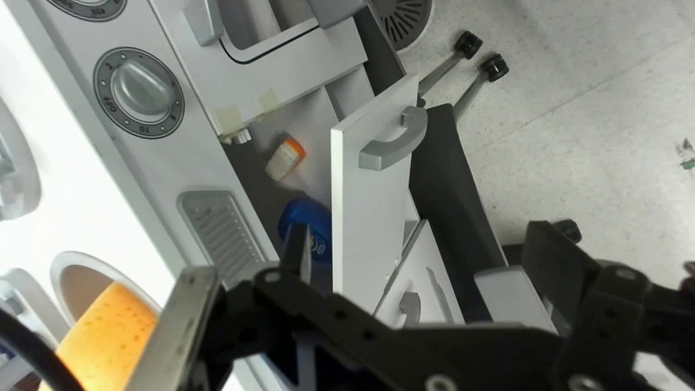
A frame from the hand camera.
<question>How much distance lies between the blue bottle located at (305, 214) and the surface at (512, 99), point to point?
(A) 661 mm (B) 1081 mm</question>
<answer>A</answer>
<question>How far into the scene is the blue bottle located at (305, 214), counting from the camera?
(A) 855 mm (B) 1477 mm (C) 495 mm (D) 286 mm</question>
<answer>C</answer>
<question>Between the surface at (114, 225) and the surface at (615, 240), how much farther out is the latter?
(A) 717 mm (B) 1246 mm</question>
<answer>A</answer>
<question>Need depth of the ajar door located at (374, 201) from the camera.
(A) 360 mm (B) 778 mm (C) 167 mm</question>
<answer>A</answer>
